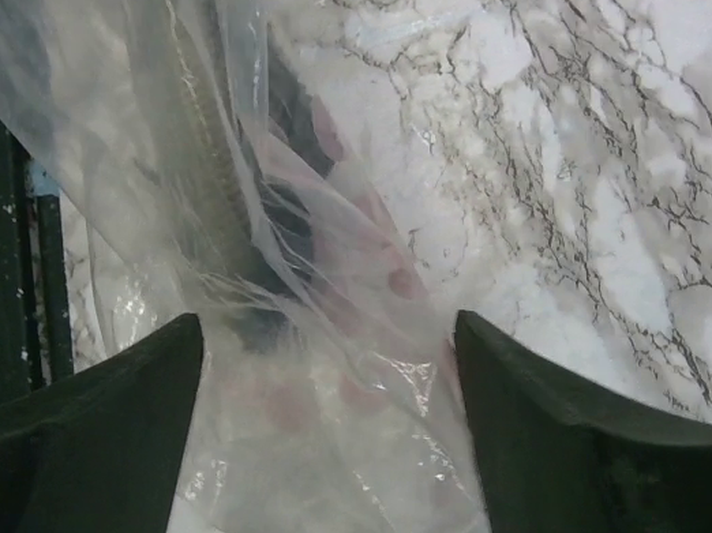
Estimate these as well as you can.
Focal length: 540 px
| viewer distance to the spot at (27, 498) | 0.069 m. |
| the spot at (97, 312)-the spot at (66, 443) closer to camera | The spot at (66, 443). |
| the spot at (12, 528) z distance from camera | 0.066 m. |
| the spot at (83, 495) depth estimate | 0.083 m. |
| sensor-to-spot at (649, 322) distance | 0.245 m. |
